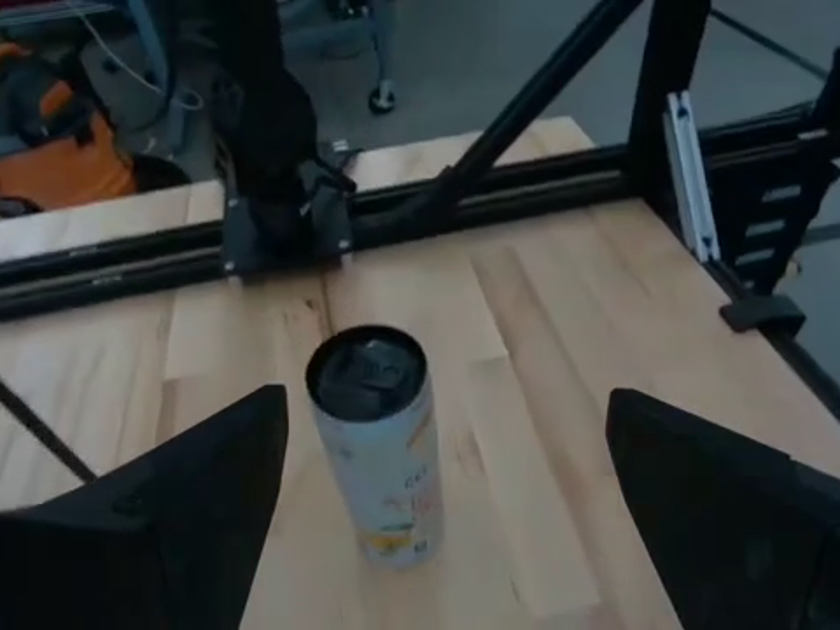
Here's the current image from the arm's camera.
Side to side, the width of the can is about 5.1 cm.
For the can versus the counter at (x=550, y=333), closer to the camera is the can.
